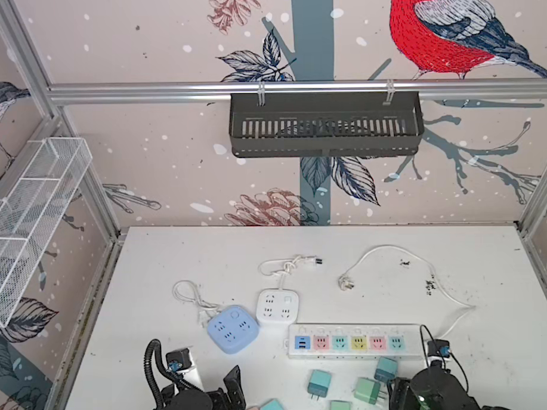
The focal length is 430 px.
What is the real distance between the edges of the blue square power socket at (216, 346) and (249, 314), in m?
0.104
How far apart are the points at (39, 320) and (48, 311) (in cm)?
3.9
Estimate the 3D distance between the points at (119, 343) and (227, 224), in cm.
45.0
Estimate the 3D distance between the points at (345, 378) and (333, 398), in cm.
5.4
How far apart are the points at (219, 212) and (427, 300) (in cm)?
62.0
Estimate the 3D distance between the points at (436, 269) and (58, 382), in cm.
95.9
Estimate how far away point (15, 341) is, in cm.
87.3
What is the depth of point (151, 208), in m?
1.230
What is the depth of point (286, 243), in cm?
120.2
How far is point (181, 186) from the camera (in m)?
1.180
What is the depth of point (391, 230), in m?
1.257
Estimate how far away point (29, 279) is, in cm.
72.8
